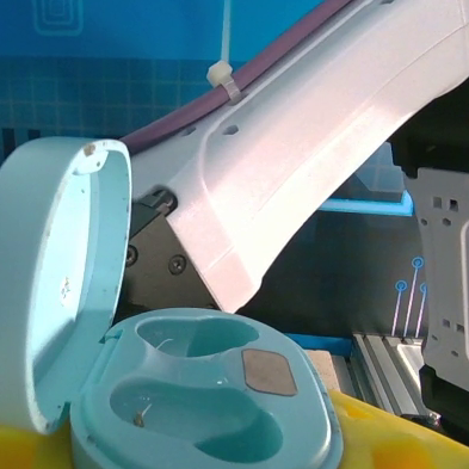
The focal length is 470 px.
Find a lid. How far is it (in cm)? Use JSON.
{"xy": [80, 205], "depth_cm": 8.8}
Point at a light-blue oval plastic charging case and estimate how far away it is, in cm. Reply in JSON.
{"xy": [207, 434], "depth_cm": 6.9}
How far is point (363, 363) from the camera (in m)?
0.663
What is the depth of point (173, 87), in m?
0.676
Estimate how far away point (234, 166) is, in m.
0.157
